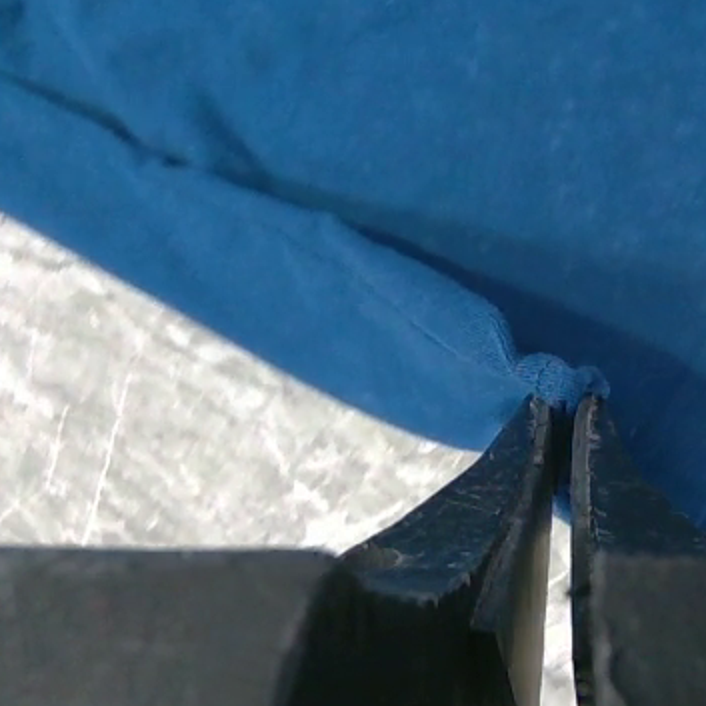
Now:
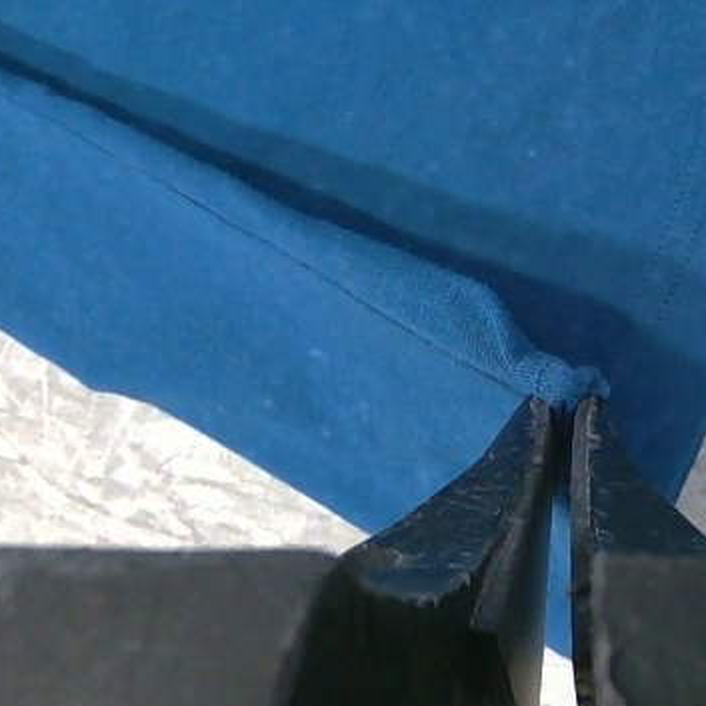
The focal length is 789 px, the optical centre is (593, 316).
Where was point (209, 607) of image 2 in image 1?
on the gripper
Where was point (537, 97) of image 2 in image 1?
out of view
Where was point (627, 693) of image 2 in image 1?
on the gripper
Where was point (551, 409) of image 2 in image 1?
on the gripper
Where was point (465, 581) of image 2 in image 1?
on the gripper
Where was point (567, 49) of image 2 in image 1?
out of view
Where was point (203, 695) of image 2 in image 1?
on the gripper
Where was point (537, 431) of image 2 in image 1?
on the gripper
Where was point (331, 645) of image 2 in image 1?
on the gripper
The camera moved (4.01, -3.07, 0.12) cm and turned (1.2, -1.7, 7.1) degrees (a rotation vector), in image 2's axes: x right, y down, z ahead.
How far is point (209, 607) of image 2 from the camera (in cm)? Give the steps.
Same point in image 1: it moves with the camera, so can't triangulate
Estimated depth ≈ 3.3 cm
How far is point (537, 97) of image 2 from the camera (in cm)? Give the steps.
Same point in image 1: out of view, so can't triangulate
Estimated depth ≈ 17.6 cm
